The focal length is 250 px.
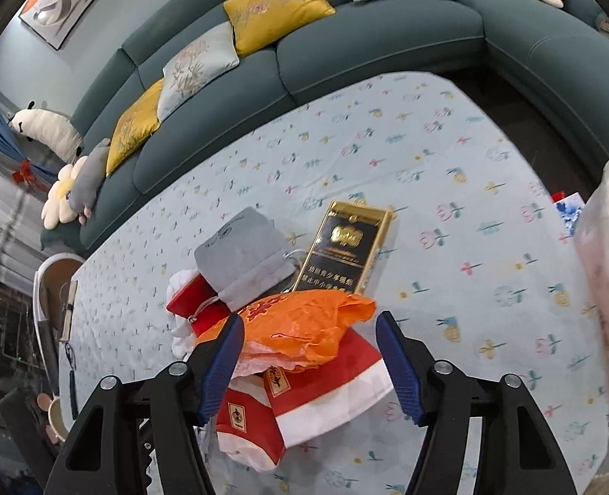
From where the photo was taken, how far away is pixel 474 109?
21.0cm

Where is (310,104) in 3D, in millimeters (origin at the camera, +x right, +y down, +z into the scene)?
(8, -213, 340)

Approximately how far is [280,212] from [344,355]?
16.9 centimetres

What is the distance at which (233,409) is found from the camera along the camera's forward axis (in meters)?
0.160

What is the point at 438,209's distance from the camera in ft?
0.628

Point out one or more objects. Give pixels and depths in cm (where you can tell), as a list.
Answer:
- chair [50, 289]
- grey pouch [247, 262]: 21.7 cm
- orange plastic bag [304, 328]: 12.1 cm

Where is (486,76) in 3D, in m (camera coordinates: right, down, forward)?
(0.742, -0.715, 0.671)

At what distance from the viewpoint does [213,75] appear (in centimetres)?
72.8

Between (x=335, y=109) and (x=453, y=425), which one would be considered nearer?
(x=453, y=425)

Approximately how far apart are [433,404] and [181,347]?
0.272 metres

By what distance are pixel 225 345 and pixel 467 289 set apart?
16.2 centimetres

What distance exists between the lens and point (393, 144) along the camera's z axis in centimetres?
23.9

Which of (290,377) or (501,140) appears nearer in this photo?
(290,377)

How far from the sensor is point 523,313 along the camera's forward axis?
5.01 inches

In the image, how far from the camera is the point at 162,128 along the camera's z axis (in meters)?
0.811

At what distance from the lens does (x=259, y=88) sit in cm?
64.7

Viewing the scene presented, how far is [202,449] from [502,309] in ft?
1.000

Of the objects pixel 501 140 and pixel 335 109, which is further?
pixel 335 109
